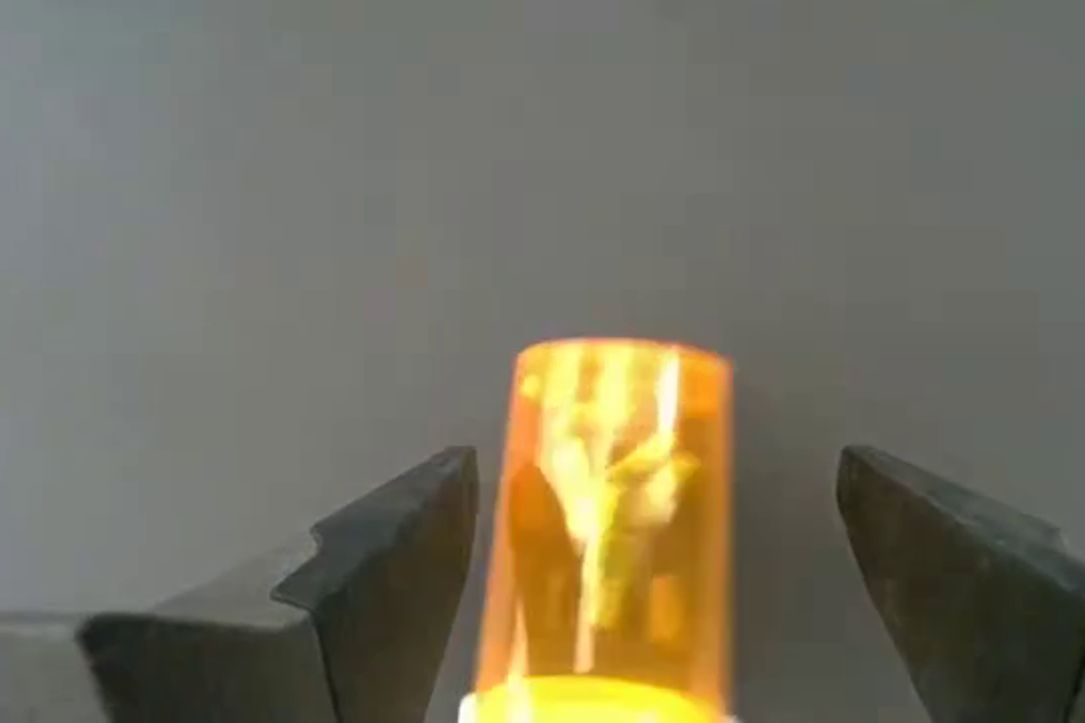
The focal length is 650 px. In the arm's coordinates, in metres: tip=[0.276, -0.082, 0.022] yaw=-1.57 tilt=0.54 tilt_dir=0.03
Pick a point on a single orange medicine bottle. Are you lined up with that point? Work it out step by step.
Single orange medicine bottle: pixel (603, 527)
Where the gripper would land: (654, 481)
Gap right in the picture: about -0.009 m
Gap up in the picture: about -0.007 m
Picture right, in the arm's axes = (cos(yaw), sin(yaw)) = (cos(-1.57), sin(-1.57)) = (0.001, -1.000)
Picture up, in the arm's axes = (-sin(yaw), cos(yaw)) = (1.000, 0.001)
Move = gap right * picture right + gap up * picture up = -0.009 * (0.001, -1.000) + (-0.007) * (1.000, 0.001) = (-0.007, 0.009) m
Target = tip + move = (0.276, -0.082) + (-0.007, 0.009) = (0.269, -0.073) m
Distance to move = sqrt((-0.007)^2 + 0.009^2) = 0.011 m
Lined up (within 0.02 m)? 0.011 < 0.02, so yes
